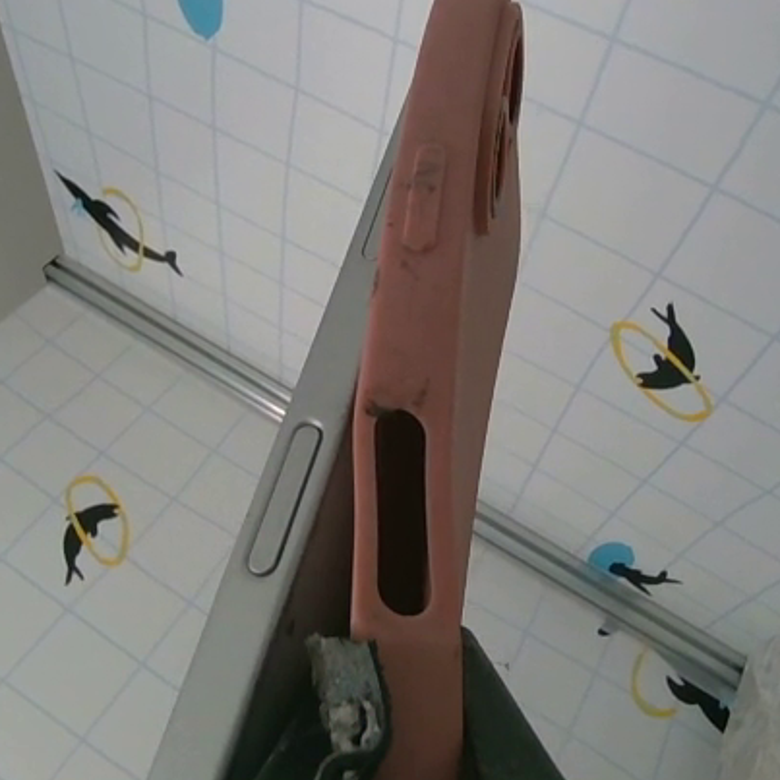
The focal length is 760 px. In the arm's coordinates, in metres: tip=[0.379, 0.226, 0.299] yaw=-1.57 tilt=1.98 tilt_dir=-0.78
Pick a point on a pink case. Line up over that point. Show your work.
Pink case: at (444, 316)
Spot straight below the gripper: (408, 668)
Error right in the image ≈ 0.034 m
Error up in the image ≈ -0.024 m (as if seen from straight overhead; perspective puts the point's pixel above the landing spot)
Image right, in the arm's axes = (cos(yaw), sin(yaw)) = (cos(-1.57), sin(-1.57)) = (0.001, -1.000)
Image up, in the arm's axes = (-sin(yaw), cos(yaw)) = (1.000, 0.001)
Move = error right × image right + error up × image up = 0.034 × (0.001, -1.000) + (-0.024) × (1.000, 0.001) = (-0.024, -0.034) m
Goal = tip + move = (0.379, 0.226) + (-0.024, -0.034) = (0.355, 0.192) m
Length of the move = √((-0.024)² + (-0.034)²) = 0.042 m
Already lined up (within 0.02 m)? 0.042 ≥ 0.02, so no
